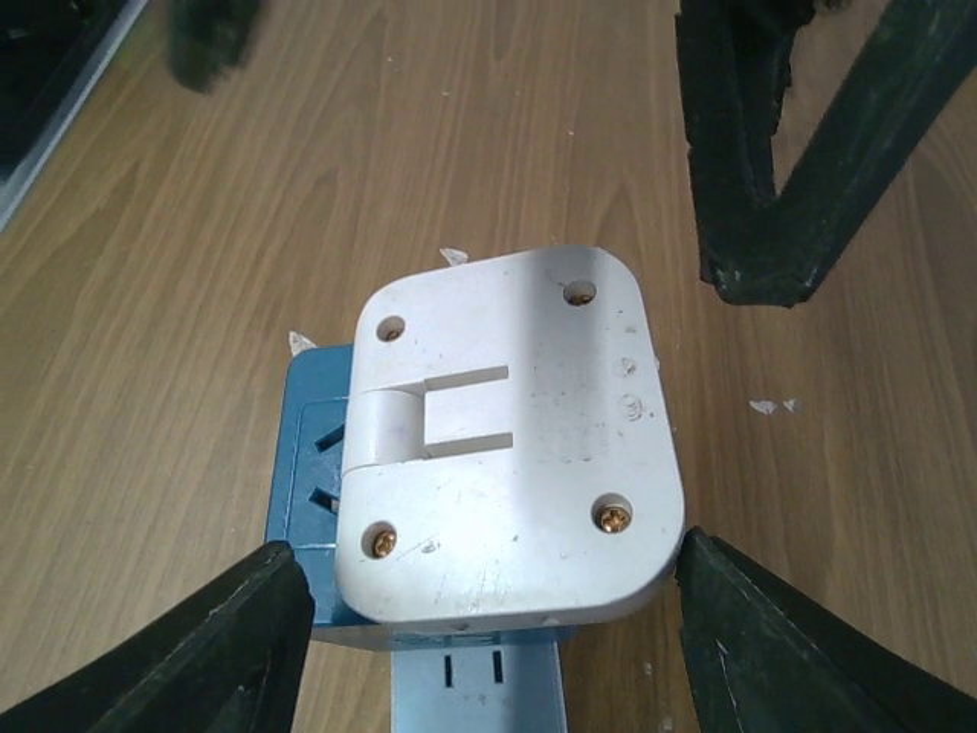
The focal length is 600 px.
1. From the viewpoint of someone looking back toward the camera, is the white adapter at (513,487) right of the blue square socket at (307,480)?
no
2. The blue square socket at (307,480) never gets reached by a sideways scan starting at the image centre if the scan goes which way, left or right?
right
